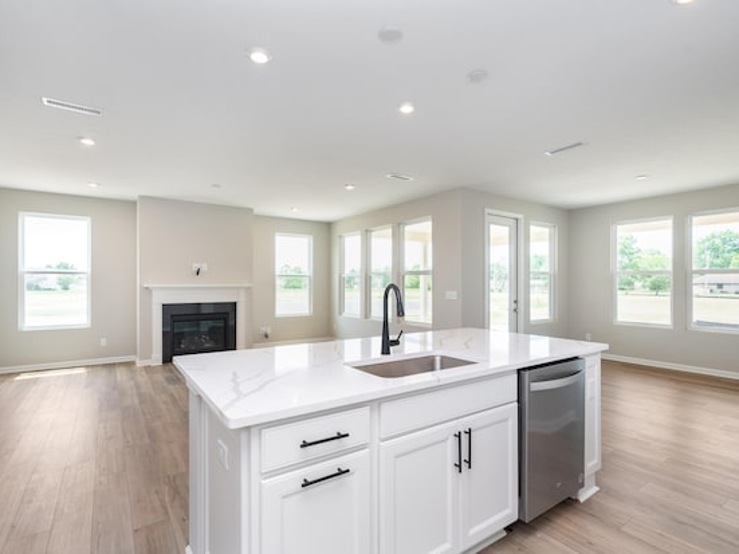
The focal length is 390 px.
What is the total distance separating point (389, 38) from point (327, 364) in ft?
5.75

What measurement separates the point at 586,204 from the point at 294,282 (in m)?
5.61

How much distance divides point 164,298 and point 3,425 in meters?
2.84

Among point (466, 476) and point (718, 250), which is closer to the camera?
point (466, 476)

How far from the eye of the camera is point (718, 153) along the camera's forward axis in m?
4.13

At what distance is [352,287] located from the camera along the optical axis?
26.2 ft

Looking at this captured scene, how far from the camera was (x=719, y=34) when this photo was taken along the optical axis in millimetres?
2157

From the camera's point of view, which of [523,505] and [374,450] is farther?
[523,505]

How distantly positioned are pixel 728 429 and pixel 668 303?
3.02 metres

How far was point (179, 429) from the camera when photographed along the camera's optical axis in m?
3.38

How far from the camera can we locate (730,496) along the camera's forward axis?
96.2 inches

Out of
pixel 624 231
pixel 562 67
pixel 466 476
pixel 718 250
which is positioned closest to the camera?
pixel 466 476

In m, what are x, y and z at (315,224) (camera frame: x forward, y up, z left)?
(8.38, 1.12, 1.17)

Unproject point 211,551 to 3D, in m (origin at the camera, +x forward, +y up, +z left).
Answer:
(1.54, -1.10, 0.63)

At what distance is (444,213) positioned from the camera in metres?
5.77

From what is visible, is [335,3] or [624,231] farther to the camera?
[624,231]

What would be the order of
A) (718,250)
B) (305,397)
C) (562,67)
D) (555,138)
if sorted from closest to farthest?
1. (305,397)
2. (562,67)
3. (555,138)
4. (718,250)

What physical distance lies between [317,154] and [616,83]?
2.60m

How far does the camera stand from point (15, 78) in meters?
2.45

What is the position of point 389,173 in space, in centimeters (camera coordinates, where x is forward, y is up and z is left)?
(480, 126, -24)

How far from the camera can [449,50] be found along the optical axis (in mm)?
2245

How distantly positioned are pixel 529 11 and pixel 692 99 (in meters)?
1.82

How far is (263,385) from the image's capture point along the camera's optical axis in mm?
1507
